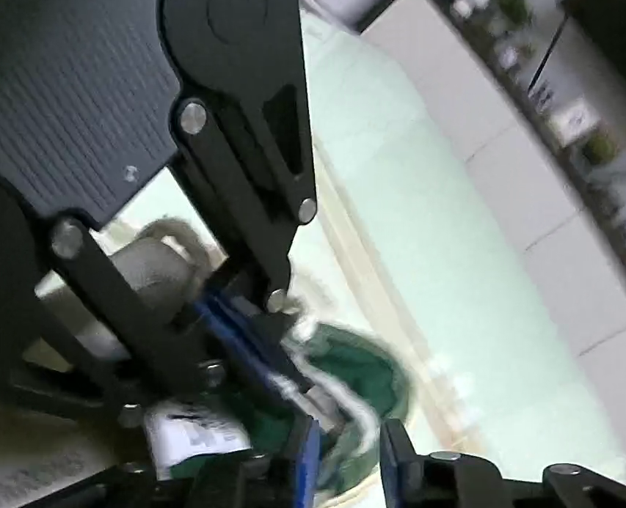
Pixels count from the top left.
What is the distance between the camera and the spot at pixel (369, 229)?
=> ~46 cm
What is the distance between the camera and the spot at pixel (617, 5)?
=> ~180 cm
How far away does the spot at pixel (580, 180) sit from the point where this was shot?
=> ~185 cm
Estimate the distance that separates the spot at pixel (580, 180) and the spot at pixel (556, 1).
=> ~89 cm
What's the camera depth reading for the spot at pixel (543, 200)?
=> ~183 cm
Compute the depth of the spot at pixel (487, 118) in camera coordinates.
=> ~196 cm
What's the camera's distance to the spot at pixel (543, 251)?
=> ~184 cm
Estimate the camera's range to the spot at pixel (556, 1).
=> ~208 cm
